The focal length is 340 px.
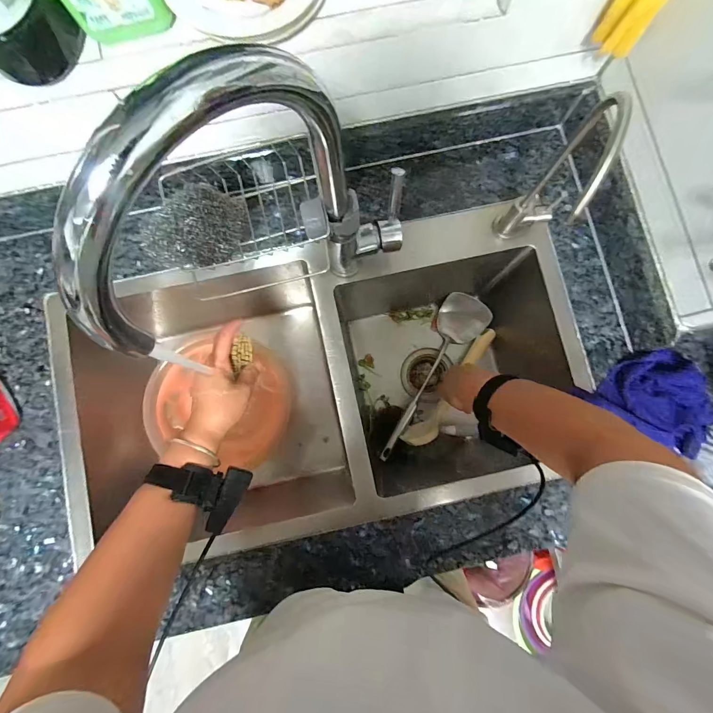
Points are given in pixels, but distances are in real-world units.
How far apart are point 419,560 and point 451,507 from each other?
0.267 feet

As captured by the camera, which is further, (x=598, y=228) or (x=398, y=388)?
(x=398, y=388)

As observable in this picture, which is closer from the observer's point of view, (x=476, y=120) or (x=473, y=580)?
(x=476, y=120)

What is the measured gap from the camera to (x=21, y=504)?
1.548 ft

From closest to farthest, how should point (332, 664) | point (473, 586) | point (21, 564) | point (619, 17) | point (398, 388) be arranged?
point (332, 664)
point (619, 17)
point (21, 564)
point (398, 388)
point (473, 586)

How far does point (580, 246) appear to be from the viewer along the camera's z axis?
20.49 inches

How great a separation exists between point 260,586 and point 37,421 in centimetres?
38.7

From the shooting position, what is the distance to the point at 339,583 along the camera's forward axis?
0.461m

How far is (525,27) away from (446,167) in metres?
0.171

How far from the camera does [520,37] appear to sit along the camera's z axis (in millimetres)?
416

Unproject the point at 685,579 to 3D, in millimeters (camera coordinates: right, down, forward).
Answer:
(177, 120, 185)

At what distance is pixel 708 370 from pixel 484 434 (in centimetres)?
34.1

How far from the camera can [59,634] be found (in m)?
0.262

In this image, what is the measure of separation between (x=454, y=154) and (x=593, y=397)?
0.420 m

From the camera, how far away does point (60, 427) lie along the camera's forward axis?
48.4 cm

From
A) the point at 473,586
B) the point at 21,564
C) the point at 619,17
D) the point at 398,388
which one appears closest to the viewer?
the point at 619,17

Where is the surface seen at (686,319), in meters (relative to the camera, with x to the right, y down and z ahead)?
(0.419, -0.047, 0.437)

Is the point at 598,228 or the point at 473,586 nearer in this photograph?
the point at 598,228

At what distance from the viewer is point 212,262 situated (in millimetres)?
392

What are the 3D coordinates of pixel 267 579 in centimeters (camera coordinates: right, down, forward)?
(-11.9, 29.9, 46.2)

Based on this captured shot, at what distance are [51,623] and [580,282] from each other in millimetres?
695

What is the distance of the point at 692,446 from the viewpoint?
456mm

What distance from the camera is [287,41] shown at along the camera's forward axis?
345 mm
